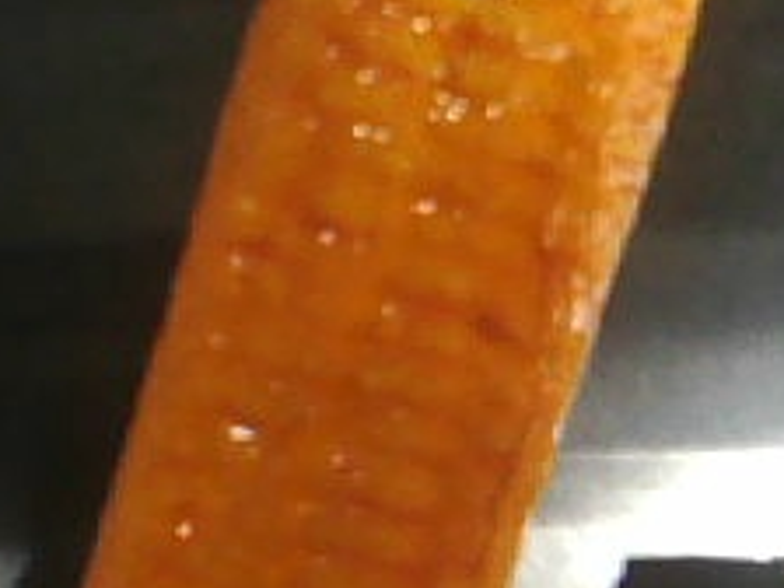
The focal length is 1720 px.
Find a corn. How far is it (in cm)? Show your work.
Pixel: (411, 337)
Edge pixels: (169, 308), (561, 424)
Apparent size = √((561 - 169)² + (424 - 308)²) = 409 px
Real size ≈ 3.4 cm
Depth = focal length · real size / apparent size = 1720 · 3.4 / 409 = 14.3 cm
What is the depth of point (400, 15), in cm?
13.5
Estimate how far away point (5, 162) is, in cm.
18.1
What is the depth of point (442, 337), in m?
0.137
